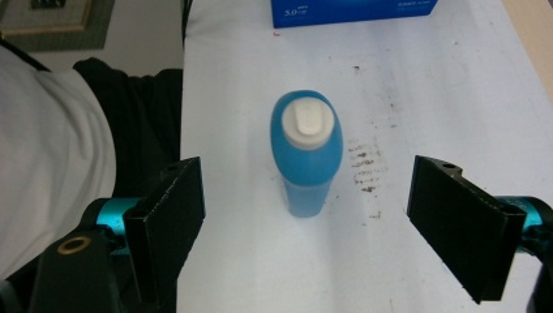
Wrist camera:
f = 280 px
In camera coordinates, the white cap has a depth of 17 centimeters.
